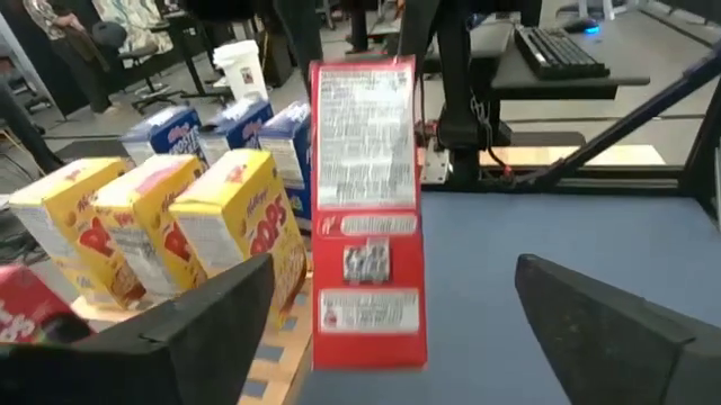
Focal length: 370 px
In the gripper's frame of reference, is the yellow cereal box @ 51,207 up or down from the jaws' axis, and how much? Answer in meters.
down 0.037

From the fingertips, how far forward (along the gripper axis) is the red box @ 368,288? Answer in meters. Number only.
0.015

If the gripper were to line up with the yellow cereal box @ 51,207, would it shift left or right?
left

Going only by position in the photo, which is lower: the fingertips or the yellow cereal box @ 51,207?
the fingertips

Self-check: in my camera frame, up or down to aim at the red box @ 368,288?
down

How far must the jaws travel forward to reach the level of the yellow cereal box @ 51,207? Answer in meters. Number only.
0.153

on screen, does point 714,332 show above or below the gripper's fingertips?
below

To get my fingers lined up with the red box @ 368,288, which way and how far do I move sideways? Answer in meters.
left 0.008

